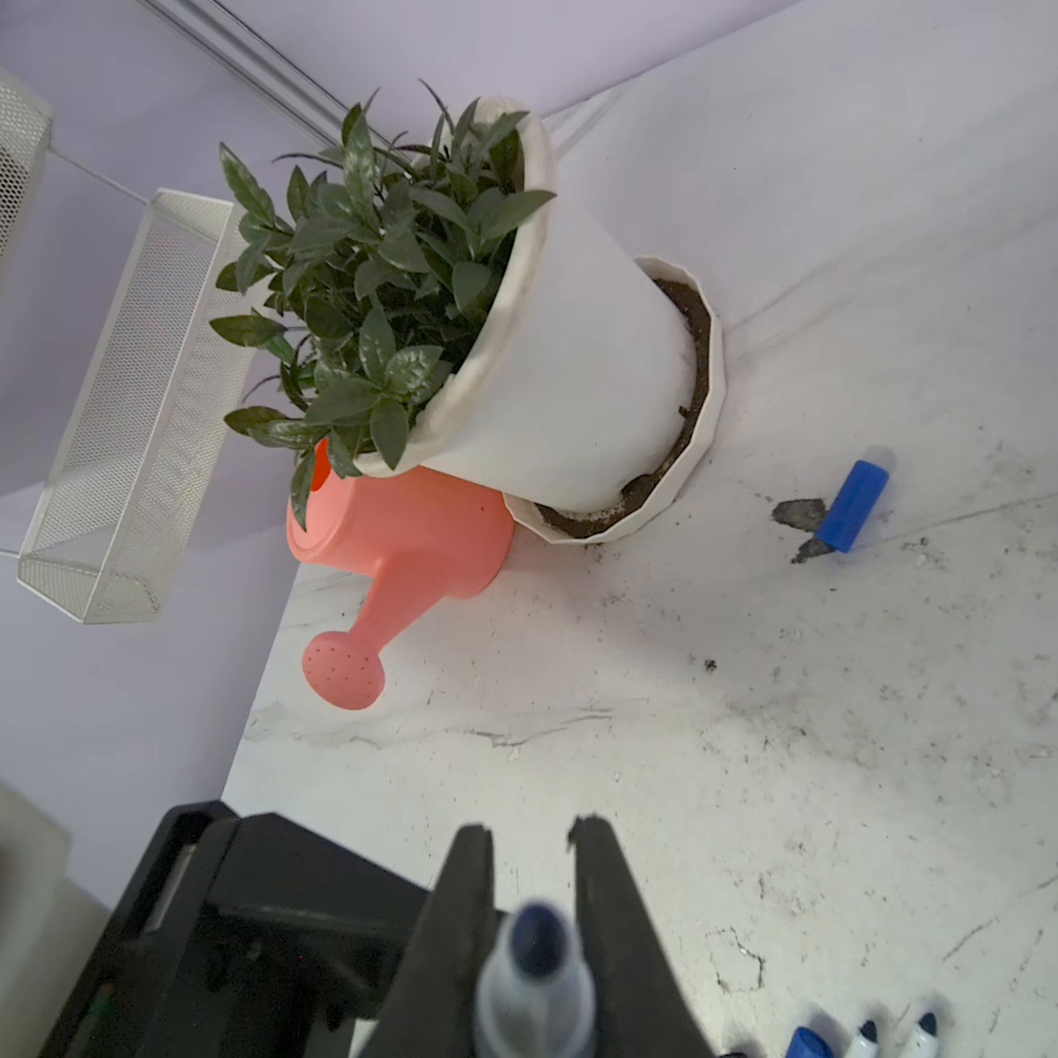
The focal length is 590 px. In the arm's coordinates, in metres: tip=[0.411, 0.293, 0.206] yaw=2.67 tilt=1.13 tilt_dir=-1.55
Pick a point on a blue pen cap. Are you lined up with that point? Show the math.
Blue pen cap: at (859, 494)
Going straight down, the gripper lands at: (894, 848)
Error right in the image ≈ 0.021 m, ignoring height (the point only appears left of the landing spot because of the viewpoint)
Error up in the image ≈ 0.117 m
Image right, in the arm's axes = (cos(yaw), sin(yaw)) = (cos(2.67), sin(2.67)) = (-0.891, 0.454)
Image up, in the arm's axes = (-sin(yaw), cos(yaw)) = (-0.454, -0.891)
Move = error right × image right + error up × image up = 0.021 × (-0.891, 0.454) + 0.117 × (-0.454, -0.891) = (-0.072, -0.095) m
Goal = tip + move = (0.411, 0.293) + (-0.072, -0.095) = (0.339, 0.198) m
Distance to move = √((-0.072)² + (-0.095)²) = 0.119 m
Lined up (within 0.02 m)? 0.119 ≥ 0.02, so no
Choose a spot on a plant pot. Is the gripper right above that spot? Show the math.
Plant pot: at (547, 420)
Going straight down, the gripper lands at: (894, 848)
Error right in the image ≈ -0.070 m
Error up in the image ≈ 0.153 m
Image right, in the arm's axes = (cos(yaw), sin(yaw)) = (cos(2.67), sin(2.67)) = (-0.891, 0.454)
Image up, in the arm's axes = (-sin(yaw), cos(yaw)) = (-0.454, -0.891)
Move = error right × image right + error up × image up = -0.070 × (-0.891, 0.454) + 0.153 × (-0.454, -0.891) = (-0.007, -0.168) m
Goal = tip + move = (0.411, 0.293) + (-0.007, -0.168) = (0.404, 0.125) m
Distance to move = √((-0.007)² + (-0.168)²) = 0.168 m
Lined up (within 0.02 m)? 0.168 ≥ 0.02, so no
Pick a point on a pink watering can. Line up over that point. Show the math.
Pink watering can: at (418, 531)
Going straight down, the gripper lands at: (894, 848)
Error right in the image ≈ -0.197 m
Error up in the image ≈ 0.152 m
Image right, in the arm's axes = (cos(yaw), sin(yaw)) = (cos(2.67), sin(2.67)) = (-0.891, 0.454)
Image up, in the arm's axes = (-sin(yaw), cos(yaw)) = (-0.454, -0.891)
Move = error right × image right + error up × image up = -0.197 × (-0.891, 0.454) + 0.152 × (-0.454, -0.891) = (0.107, -0.225) m
Goal = tip + move = (0.411, 0.293) + (0.107, -0.225) = (0.518, 0.068) m
Distance to move = √(0.107² + (-0.225)²) = 0.249 m
Lined up already (within 0.02 m)? 0.249 ≥ 0.02, so no
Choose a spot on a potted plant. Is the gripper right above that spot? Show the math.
Potted plant: at (471, 336)
Going straight down, the gripper lands at: (894, 848)
Error right in the image ≈ -0.065 m
Error up in the image ≈ 0.163 m
Image right, in the arm's axes = (cos(yaw), sin(yaw)) = (cos(2.67), sin(2.67)) = (-0.891, 0.454)
Image up, in the arm's axes = (-sin(yaw), cos(yaw)) = (-0.454, -0.891)
Move = error right × image right + error up × image up = -0.065 × (-0.891, 0.454) + 0.163 × (-0.454, -0.891) = (-0.016, -0.175) m
Goal = tip + move = (0.411, 0.293) + (-0.016, -0.175) = (0.395, 0.118) m
Distance to move = √((-0.016)² + (-0.175)²) = 0.176 m
Lined up (within 0.02 m)? 0.176 ≥ 0.02, so no
